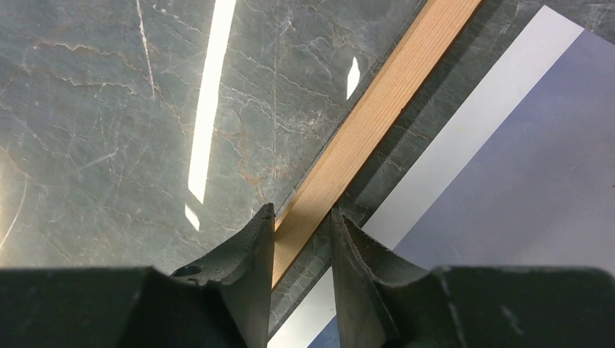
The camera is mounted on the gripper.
The camera depth at the spot at pixel (455, 204) is 12.7 centimetres.
In this photo, of the spot at pixel (215, 262) and the spot at pixel (529, 58), the one closer to the camera is the spot at pixel (215, 262).
The spot at pixel (468, 162) sits 12.4 centimetres from the camera.
